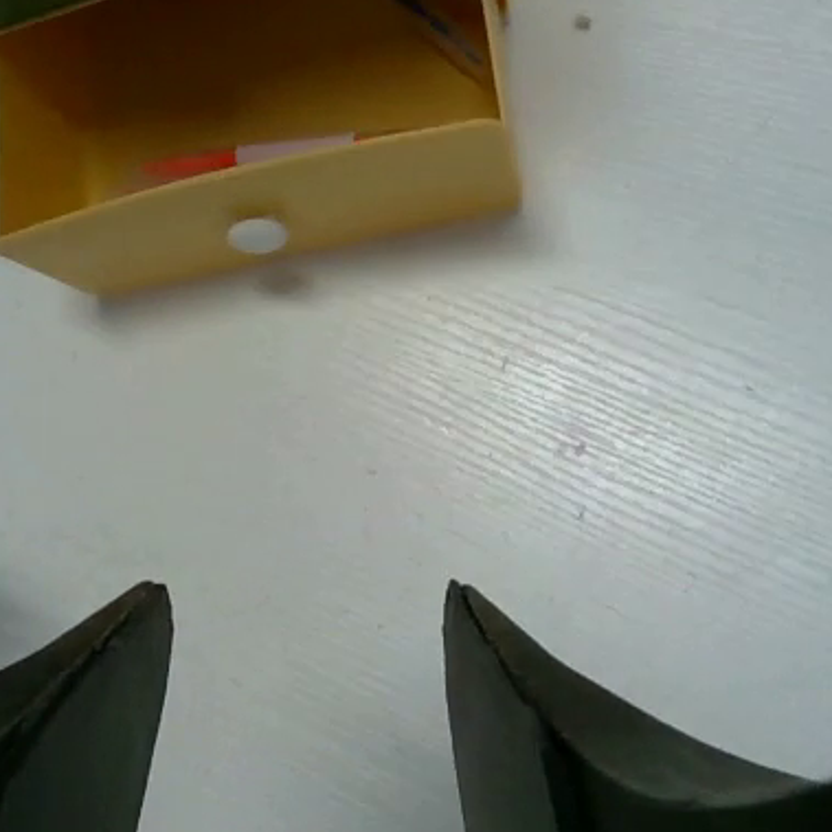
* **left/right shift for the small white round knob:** left 2.5 cm
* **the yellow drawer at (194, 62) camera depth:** 35.6 cm
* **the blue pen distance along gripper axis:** 25.8 cm
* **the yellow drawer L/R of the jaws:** left
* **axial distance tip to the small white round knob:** 18.4 cm
